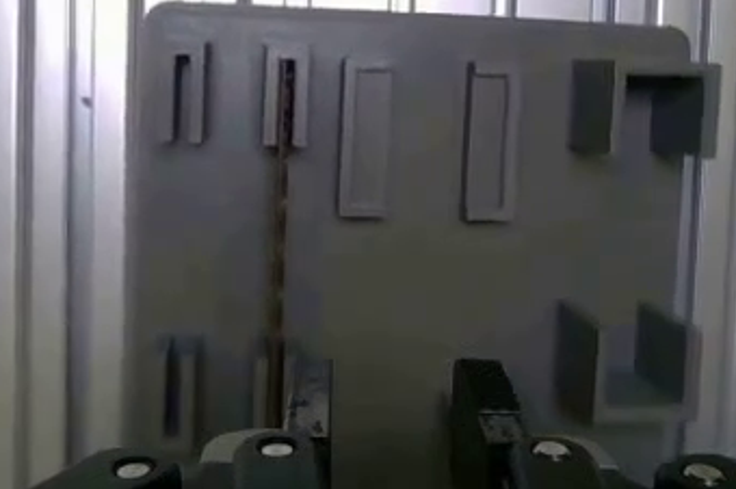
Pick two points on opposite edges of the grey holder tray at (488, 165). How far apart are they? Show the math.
Actual size ≈ 20.6 cm
Edge pixels: (130, 278), (669, 304)
Size in the image = √((669 - 130)² + (304 - 278)²) = 540 px
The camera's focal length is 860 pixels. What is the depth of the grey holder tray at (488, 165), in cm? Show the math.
Distance from the camera = focal length · actual size / size in the image = 860 · 20.6 / 540 = 32.8 cm
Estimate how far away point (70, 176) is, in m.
0.32
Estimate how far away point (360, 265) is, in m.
0.32
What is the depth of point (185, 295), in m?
0.32
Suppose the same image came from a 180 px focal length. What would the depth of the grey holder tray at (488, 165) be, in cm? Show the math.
Distance from the camera = focal length · actual size / size in the image = 180 · 20.6 / 540 = 6.9 cm
